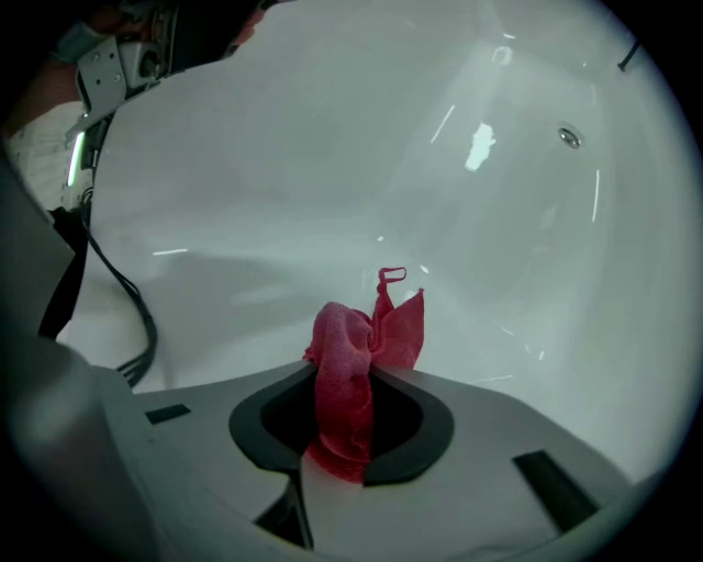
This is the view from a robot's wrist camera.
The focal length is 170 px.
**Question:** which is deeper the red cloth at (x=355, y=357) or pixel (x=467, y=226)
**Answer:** pixel (x=467, y=226)

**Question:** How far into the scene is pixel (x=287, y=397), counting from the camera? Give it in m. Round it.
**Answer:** 0.07

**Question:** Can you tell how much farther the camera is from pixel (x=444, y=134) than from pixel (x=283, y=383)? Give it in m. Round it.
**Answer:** 0.21

